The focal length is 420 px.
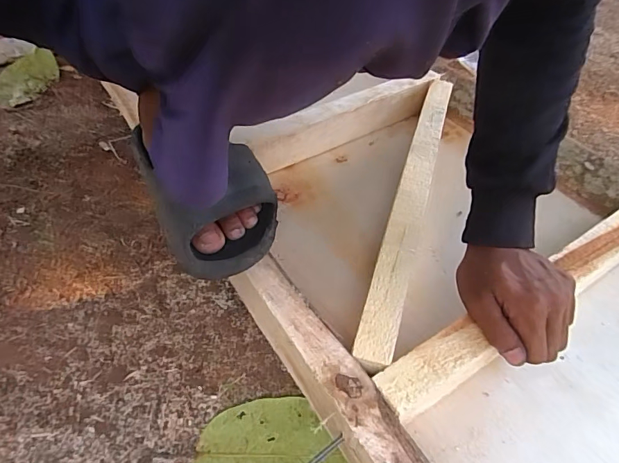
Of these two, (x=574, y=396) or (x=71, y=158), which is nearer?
(x=574, y=396)

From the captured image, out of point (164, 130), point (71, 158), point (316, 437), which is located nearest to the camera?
point (164, 130)

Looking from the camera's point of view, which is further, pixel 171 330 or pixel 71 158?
pixel 71 158

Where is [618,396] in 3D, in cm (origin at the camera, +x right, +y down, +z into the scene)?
(29.3, 15.6, 39.8)

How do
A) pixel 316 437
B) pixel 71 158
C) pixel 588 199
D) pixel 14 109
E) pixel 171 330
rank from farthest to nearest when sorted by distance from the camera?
pixel 14 109 > pixel 71 158 > pixel 588 199 > pixel 171 330 > pixel 316 437

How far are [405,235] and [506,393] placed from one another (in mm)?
178

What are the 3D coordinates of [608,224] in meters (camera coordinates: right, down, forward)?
(0.330, -0.008, 0.463)

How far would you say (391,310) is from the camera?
0.384 meters

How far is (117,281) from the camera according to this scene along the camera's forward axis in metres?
0.502

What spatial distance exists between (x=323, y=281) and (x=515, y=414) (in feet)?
0.738

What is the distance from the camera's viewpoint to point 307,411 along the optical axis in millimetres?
404

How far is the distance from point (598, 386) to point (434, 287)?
177 millimetres

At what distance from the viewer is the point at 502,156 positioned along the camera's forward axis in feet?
1.286

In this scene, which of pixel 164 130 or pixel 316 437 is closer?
pixel 164 130

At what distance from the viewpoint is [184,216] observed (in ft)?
1.283

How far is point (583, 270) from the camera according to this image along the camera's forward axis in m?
0.421

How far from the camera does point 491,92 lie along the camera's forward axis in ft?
1.343

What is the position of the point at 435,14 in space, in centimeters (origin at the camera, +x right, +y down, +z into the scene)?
(4.6, -7.9, 15.3)

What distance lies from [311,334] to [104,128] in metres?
0.555

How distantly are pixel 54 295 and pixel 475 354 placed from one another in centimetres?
45.1

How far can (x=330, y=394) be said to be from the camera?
0.330 metres

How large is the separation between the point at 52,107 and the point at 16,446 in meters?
0.586

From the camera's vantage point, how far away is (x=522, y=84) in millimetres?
386
